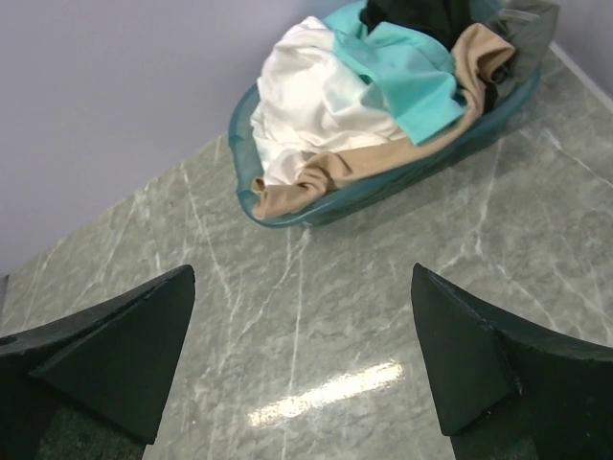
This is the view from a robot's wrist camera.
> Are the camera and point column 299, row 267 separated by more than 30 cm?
yes
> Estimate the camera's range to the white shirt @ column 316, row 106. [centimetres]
42.6 cm
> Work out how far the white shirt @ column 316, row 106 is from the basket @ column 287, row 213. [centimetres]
12.5 cm
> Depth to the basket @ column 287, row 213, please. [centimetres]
41.5 cm
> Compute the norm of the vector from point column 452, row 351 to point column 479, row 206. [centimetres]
35.0 cm
